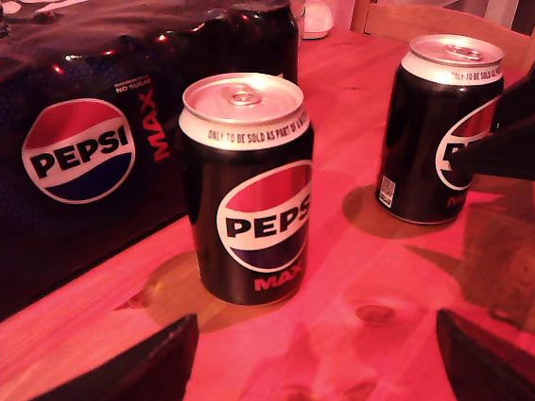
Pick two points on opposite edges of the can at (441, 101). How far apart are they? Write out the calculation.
Physical size ≈ 12.4 cm
Endpoints: (404, 220), (463, 36)
Size in the image = √((463 − 404)² + (220 − 36)²) = 193 px
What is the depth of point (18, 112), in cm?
20.3
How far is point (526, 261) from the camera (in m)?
0.28
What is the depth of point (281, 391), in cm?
20.8
